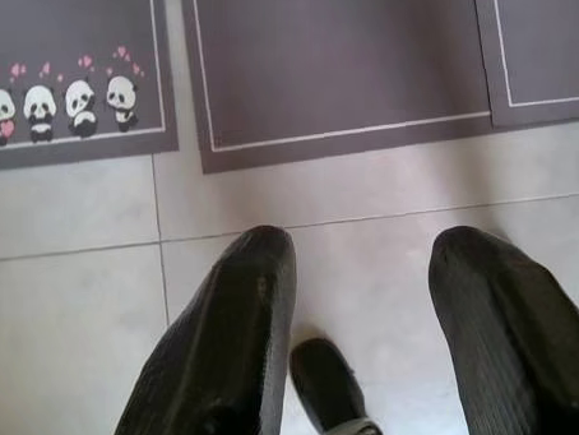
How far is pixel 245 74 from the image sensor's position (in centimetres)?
64.4

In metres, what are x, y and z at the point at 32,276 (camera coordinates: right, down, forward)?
(-0.312, 0.071, 0.652)

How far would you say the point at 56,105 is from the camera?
2.138ft

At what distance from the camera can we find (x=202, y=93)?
2.122 ft

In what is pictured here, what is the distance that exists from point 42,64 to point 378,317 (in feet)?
1.701

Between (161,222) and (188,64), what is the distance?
199 millimetres

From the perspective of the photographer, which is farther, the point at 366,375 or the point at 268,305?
the point at 366,375

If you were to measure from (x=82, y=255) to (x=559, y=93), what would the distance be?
0.633 meters

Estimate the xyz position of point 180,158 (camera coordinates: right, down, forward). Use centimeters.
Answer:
(-13.4, -7.3, 64.9)

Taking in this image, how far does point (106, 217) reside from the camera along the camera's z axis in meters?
0.651

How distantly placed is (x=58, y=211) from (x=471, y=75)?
0.542 meters

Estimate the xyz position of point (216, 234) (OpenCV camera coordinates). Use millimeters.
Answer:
(-90, 20, 648)

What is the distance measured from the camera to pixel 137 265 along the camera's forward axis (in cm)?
65.0

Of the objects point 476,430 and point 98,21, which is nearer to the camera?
point 476,430

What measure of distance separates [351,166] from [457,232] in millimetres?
556

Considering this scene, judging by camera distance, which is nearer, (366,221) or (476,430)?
(476,430)

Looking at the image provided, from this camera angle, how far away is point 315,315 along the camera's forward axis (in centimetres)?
64.2

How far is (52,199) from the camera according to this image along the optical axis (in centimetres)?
65.2

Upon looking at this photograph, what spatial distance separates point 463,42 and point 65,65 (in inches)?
19.56

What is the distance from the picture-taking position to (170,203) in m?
0.650

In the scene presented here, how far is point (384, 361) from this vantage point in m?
0.635
